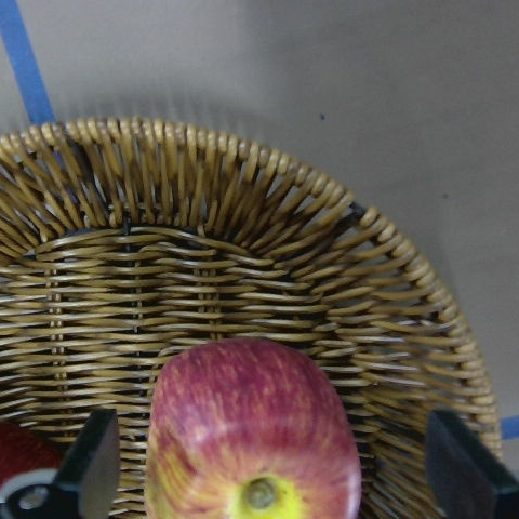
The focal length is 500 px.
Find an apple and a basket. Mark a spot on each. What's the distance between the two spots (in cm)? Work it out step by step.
Apple: at (252, 438), depth: about 13.2 cm
Basket: at (48, 264), depth: about 19.0 cm
Gap across the image: about 8.7 cm
Depth gap = 19.0 - 13.2 = 5.8 cm
Straight-line distance = sqrt(gap across the image^2 + depth gap^2) = sqrt(8.7^2 + 5.8^2) = 10.5 cm
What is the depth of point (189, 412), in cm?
13.8
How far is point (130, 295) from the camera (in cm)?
19.1
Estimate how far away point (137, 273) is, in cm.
18.9
